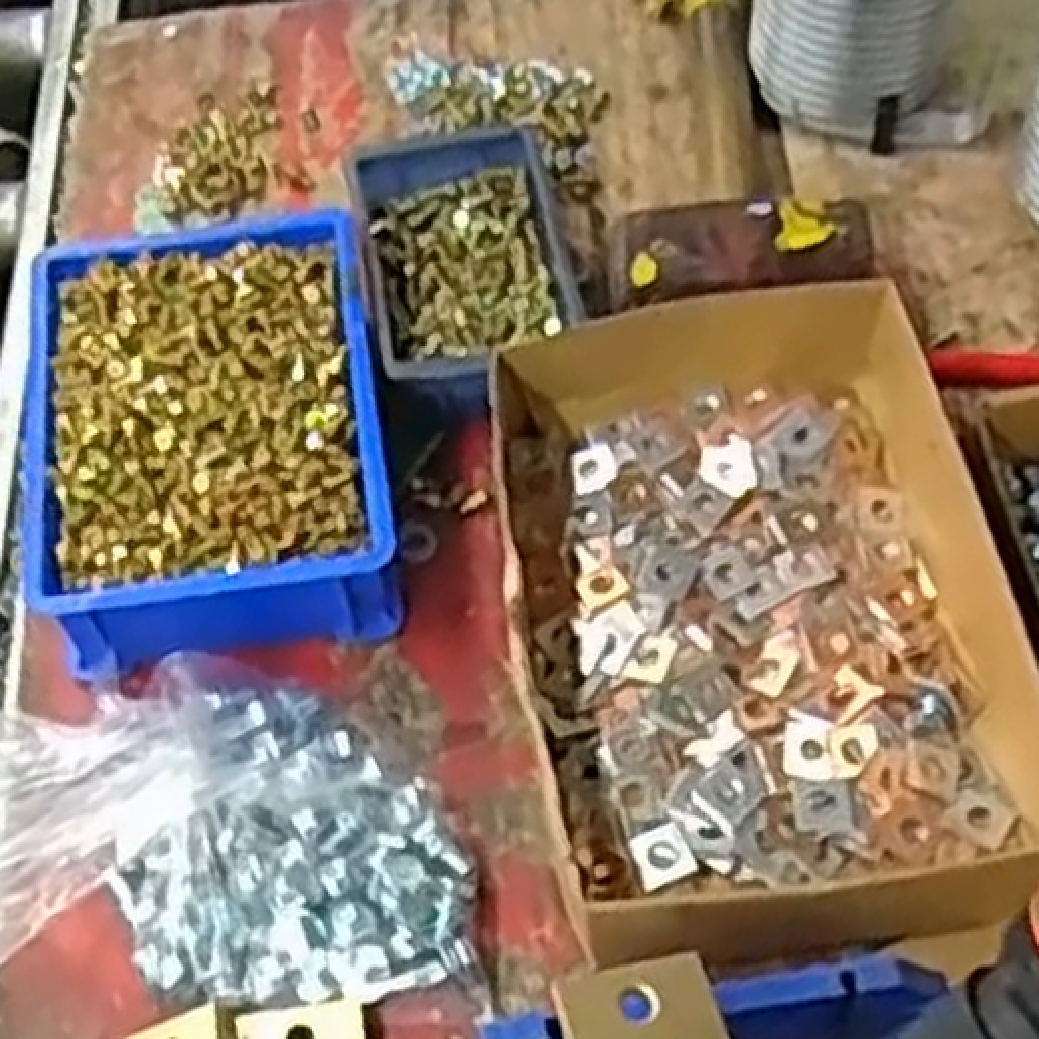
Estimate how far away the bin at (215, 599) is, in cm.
71.2
